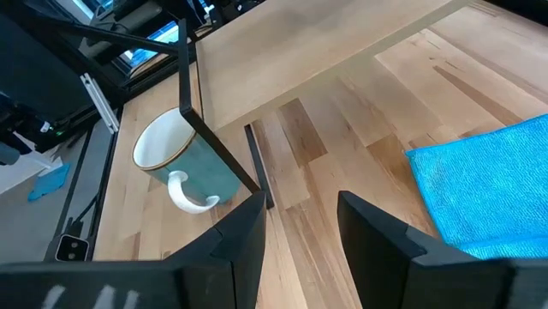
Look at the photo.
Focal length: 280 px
Q: Which way do we move the turquoise cloth at x=480, y=172 to line it up with the gripper, right or left in the photo?
A: left
Q: Which way, left or right, should the turquoise cloth at x=480, y=172 be dragged across the image to reach the teal mug?
A: left
